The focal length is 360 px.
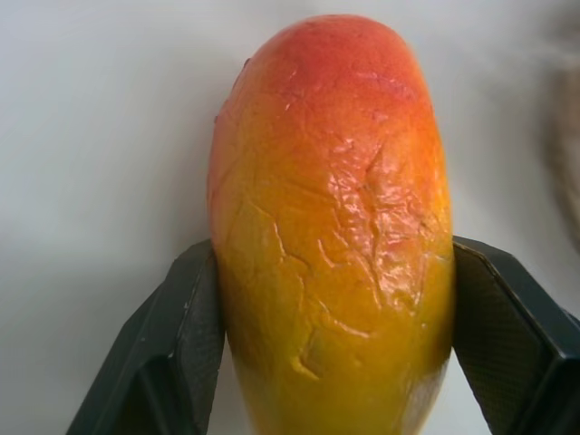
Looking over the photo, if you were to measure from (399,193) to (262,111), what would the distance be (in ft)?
0.103

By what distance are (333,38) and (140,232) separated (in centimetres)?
7.6

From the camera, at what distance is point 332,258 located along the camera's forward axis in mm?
63

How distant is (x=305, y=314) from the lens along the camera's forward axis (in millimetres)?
63

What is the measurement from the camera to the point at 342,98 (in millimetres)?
70

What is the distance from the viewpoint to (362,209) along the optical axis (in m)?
0.065

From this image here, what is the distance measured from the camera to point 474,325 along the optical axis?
0.244ft

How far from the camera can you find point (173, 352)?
5.8cm

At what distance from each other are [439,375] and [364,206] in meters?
0.041

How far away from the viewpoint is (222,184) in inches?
2.91

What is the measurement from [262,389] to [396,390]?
0.083ft

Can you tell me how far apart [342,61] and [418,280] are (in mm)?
47

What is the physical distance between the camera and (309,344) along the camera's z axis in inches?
2.48

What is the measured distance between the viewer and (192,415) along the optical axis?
2.43 inches

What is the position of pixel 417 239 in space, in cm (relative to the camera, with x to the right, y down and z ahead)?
(2.4, 0.4, 6.9)

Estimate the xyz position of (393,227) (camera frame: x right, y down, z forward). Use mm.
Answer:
(19, 2, 67)

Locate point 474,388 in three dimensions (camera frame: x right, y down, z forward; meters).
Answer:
(0.039, 0.036, 0.075)
